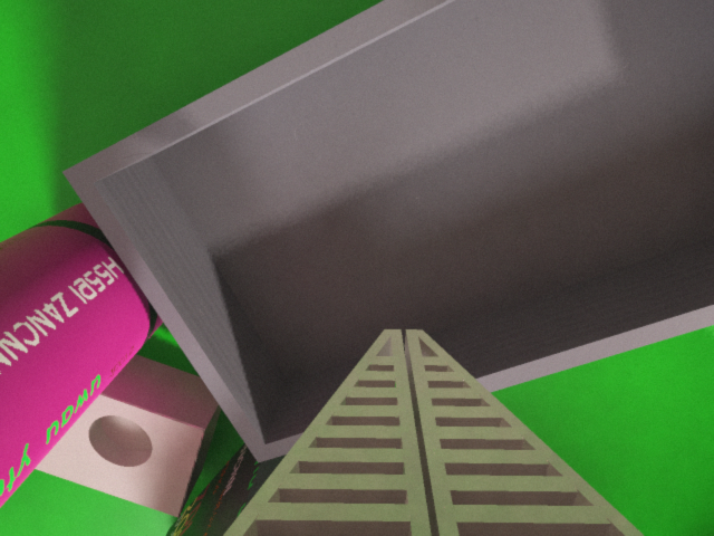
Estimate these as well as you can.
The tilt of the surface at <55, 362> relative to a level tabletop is 90°.
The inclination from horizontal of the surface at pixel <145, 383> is 90°.
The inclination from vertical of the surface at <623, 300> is 0°.
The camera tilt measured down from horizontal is 65°.
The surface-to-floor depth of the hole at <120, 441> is 0.009 meters.
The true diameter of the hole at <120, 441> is 0.026 meters.
